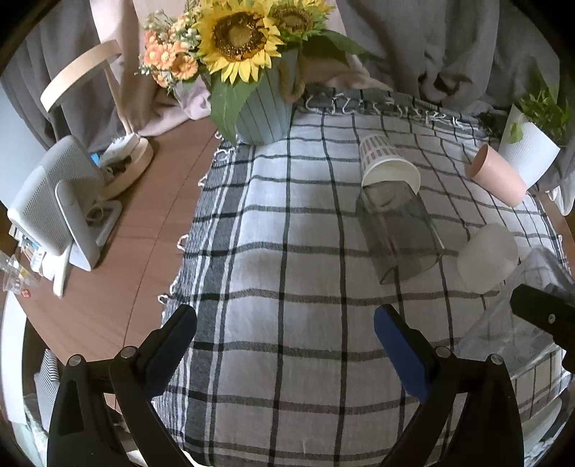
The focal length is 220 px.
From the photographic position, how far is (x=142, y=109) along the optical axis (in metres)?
0.404

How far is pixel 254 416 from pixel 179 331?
0.136 metres

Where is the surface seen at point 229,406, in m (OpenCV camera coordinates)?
(-0.051, 0.149, 0.159)

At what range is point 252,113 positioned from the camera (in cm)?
28.1

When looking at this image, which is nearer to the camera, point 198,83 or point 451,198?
point 451,198

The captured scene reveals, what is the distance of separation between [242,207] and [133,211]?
208 mm

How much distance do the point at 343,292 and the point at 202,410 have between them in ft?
0.598

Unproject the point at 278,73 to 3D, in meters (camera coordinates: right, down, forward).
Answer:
(-0.008, -0.225, 0.227)

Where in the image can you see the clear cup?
(514, 323)

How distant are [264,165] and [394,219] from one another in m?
0.203

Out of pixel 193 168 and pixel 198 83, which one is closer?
pixel 193 168

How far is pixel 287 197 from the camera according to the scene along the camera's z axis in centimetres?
27.2

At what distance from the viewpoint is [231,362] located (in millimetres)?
181

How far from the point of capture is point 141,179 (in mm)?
356

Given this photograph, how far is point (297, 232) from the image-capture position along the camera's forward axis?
245mm

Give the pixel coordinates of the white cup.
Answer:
(487, 257)

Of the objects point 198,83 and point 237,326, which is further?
point 198,83

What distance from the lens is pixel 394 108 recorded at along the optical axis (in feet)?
1.153

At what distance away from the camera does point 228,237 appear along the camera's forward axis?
25.0cm
